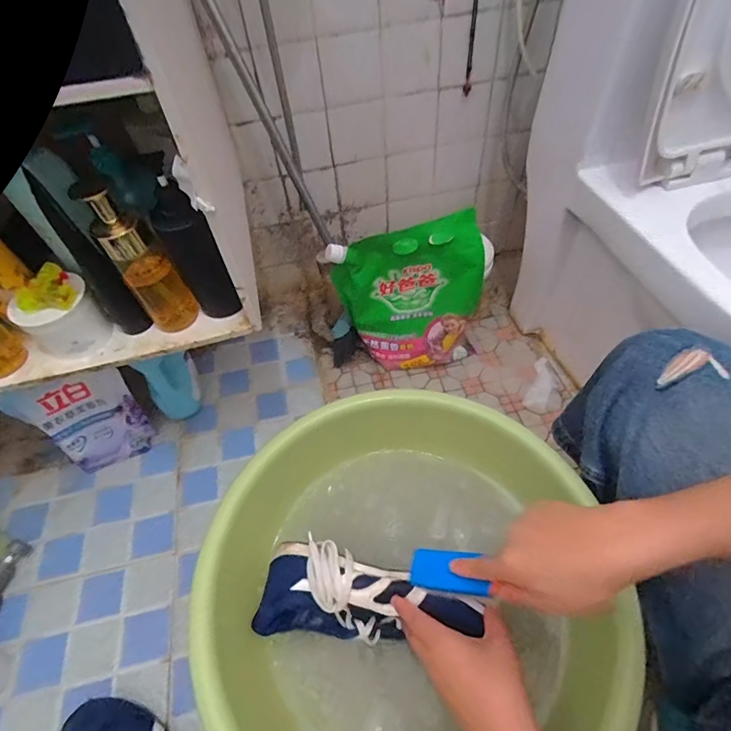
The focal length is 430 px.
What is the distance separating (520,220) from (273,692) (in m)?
1.064

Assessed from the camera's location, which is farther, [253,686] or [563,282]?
[563,282]

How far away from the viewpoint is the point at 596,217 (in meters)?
0.628

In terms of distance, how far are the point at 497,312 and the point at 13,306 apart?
3.064ft

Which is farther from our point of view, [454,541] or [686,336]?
[454,541]

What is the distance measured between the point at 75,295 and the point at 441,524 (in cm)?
53.0

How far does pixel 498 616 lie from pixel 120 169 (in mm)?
617

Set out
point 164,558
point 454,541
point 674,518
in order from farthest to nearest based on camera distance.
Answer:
point 164,558 → point 454,541 → point 674,518

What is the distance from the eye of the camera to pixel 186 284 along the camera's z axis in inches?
22.36

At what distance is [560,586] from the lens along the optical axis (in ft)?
1.019

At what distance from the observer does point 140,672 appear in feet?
2.055

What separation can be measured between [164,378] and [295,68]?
59.5cm

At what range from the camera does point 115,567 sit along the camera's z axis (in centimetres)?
71.8

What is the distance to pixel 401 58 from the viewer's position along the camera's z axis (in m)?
0.751

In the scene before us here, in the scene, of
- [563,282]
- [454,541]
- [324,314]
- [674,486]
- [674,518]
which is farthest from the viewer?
[324,314]

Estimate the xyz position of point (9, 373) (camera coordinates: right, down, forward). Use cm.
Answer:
(-47.0, 1.1, 56.7)

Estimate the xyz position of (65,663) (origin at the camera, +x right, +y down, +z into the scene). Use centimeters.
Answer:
(-44.3, 44.1, 63.7)

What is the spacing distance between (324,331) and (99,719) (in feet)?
2.466

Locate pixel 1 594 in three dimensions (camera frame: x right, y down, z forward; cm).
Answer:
(-59.1, 37.2, 69.8)

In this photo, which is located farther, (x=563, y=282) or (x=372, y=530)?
(x=563, y=282)

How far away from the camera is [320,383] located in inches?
37.32

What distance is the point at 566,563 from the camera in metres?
0.314

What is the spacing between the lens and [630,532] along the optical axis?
1.004 feet
